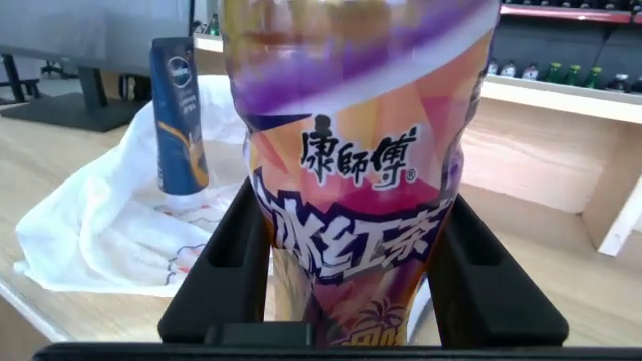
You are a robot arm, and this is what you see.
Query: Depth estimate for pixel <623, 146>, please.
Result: The z-distance from the camera to pixel <623, 146> is 404 mm.
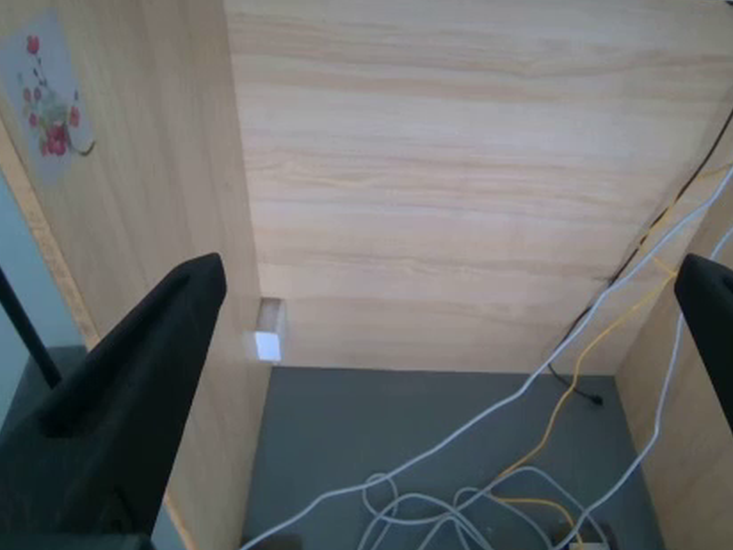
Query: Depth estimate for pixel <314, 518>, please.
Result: The z-distance from the camera to pixel <314, 518> is 1053 mm.
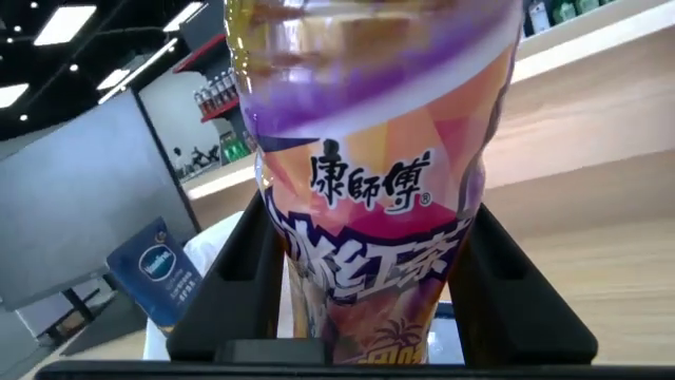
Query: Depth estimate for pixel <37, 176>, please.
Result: The z-distance from the camera to pixel <37, 176> is 655 mm.
